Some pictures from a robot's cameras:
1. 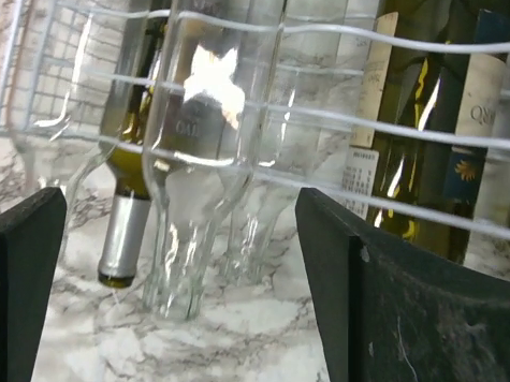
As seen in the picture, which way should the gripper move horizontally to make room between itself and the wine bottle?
right

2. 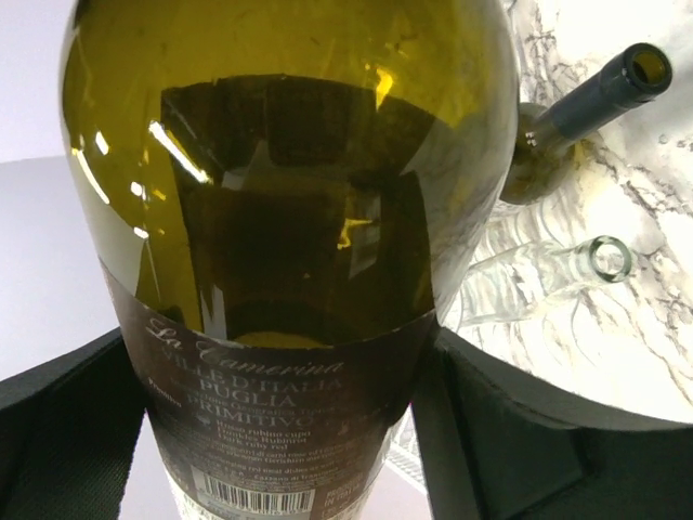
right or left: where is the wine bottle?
right

